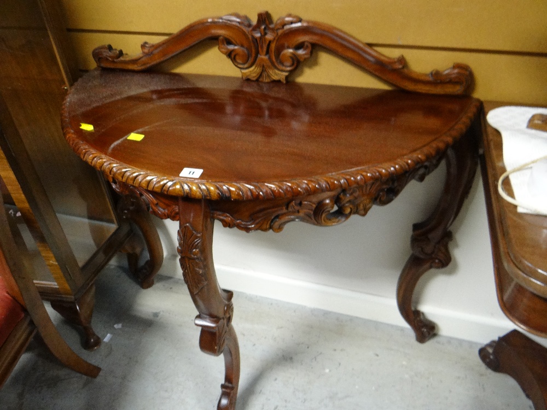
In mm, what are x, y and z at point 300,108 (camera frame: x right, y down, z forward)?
(50, -179, 708)

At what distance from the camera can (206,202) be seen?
577mm

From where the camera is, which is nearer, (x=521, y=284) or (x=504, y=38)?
(x=521, y=284)

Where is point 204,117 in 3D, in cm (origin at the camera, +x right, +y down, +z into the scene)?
(-12, -16, 68)

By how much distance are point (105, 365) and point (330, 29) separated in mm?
1043

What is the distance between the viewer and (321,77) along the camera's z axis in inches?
32.0

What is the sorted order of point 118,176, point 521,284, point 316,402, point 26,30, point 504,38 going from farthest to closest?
point 316,402, point 26,30, point 504,38, point 118,176, point 521,284

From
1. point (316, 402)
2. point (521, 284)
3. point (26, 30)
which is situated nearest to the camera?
point (521, 284)

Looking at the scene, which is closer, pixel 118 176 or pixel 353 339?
pixel 118 176

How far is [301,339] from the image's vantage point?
1145 mm

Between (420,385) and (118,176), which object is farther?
(420,385)

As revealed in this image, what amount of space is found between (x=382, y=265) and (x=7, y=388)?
42.2 inches

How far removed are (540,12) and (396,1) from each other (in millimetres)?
239

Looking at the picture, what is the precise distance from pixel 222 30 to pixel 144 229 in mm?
648

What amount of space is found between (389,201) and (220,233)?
63 centimetres

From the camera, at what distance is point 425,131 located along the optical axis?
62cm

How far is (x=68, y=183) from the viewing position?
1.00m

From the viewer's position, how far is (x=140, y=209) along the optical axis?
110cm

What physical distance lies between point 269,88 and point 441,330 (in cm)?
87

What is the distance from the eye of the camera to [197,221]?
583mm

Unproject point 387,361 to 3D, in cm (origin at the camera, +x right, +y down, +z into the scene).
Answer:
(32, 44, 108)

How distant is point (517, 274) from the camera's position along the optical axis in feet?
1.36

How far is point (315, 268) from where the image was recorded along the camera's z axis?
1.16 m
